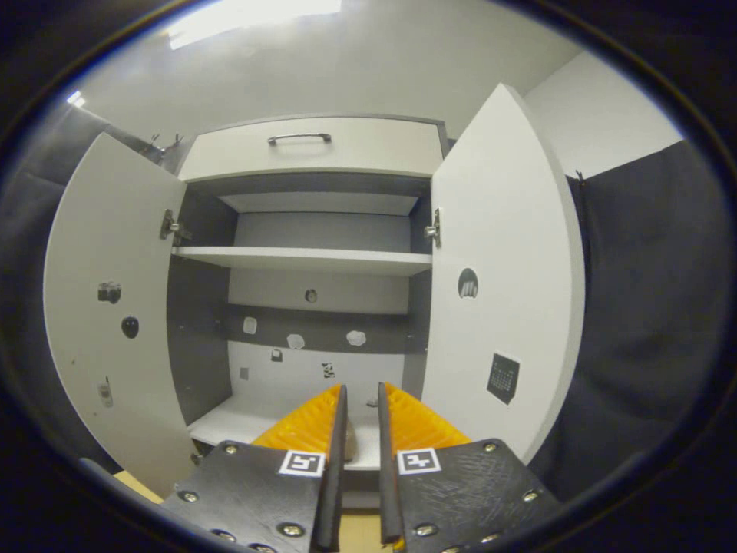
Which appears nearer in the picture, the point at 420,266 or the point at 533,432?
the point at 533,432

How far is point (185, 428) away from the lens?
12.35 inches

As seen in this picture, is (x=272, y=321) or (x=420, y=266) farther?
(x=272, y=321)

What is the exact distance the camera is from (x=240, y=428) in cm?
41.5

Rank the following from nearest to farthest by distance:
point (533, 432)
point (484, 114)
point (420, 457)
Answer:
1. point (420, 457)
2. point (533, 432)
3. point (484, 114)

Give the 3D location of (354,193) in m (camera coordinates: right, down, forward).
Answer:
(-0.028, -0.191, 0.478)

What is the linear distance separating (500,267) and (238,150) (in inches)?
18.00

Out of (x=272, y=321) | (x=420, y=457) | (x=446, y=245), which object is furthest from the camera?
(x=272, y=321)

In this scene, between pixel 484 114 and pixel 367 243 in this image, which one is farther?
pixel 367 243

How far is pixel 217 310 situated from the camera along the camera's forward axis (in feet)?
1.777

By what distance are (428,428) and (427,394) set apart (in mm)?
273

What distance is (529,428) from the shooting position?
0.107 meters

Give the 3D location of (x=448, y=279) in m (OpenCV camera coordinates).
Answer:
(0.100, 0.005, 0.296)

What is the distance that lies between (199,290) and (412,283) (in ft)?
1.630

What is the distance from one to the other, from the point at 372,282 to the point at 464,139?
0.459 metres

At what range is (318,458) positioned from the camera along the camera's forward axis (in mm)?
61

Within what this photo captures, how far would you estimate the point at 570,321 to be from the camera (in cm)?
10.1

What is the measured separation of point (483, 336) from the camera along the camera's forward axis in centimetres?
20.0

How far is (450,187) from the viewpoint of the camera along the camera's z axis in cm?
29.1

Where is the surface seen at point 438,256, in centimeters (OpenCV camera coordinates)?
(9.8, -3.2, 33.4)

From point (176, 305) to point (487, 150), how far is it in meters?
0.552

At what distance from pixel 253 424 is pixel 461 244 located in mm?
615

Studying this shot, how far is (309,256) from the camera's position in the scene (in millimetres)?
359
